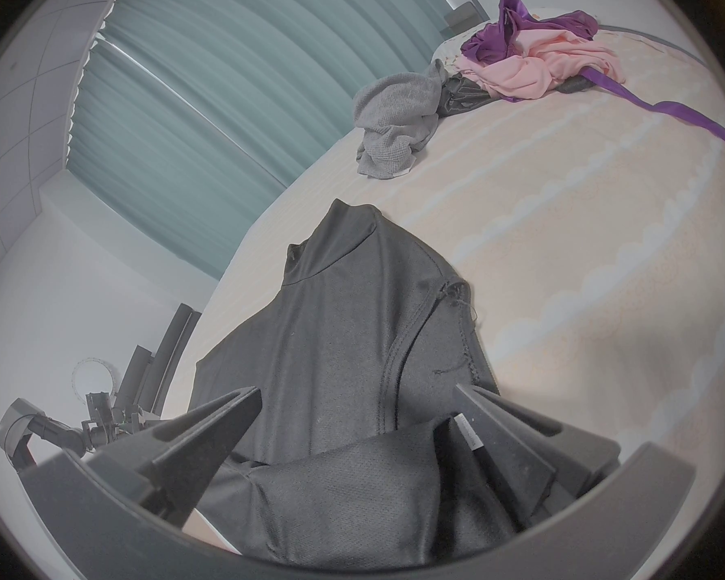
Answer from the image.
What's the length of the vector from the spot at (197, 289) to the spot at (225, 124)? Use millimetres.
1735 mm.
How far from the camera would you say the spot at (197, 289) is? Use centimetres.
196 cm.
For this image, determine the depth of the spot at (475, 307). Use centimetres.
12 cm.
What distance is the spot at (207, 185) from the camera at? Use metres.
1.34 m.
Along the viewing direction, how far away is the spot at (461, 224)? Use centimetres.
17 cm.
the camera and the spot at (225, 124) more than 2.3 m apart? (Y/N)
N.
